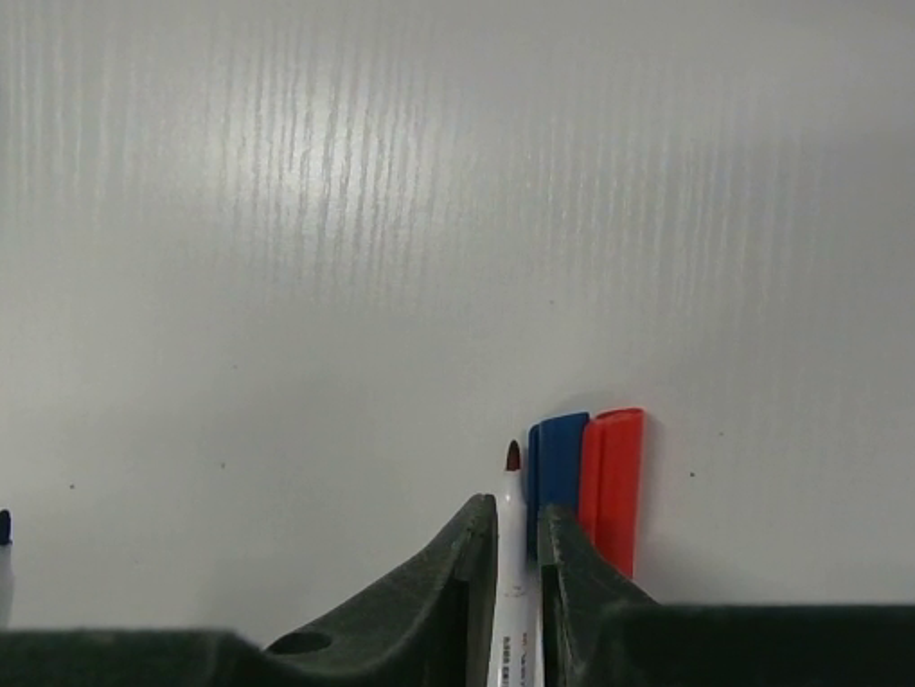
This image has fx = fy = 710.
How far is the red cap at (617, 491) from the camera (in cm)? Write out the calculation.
True span ≈ 1.3 cm
Edges: (581, 489), (638, 493)
Span in pixels = √((638 - 581)² + (493 - 489)²) = 57 px
Distance from the camera = focal length · true span / span in pixels = 710 · 1.3 / 57 = 16.2 cm
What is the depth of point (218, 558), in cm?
18.7
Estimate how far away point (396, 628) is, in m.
0.08
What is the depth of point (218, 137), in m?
0.18
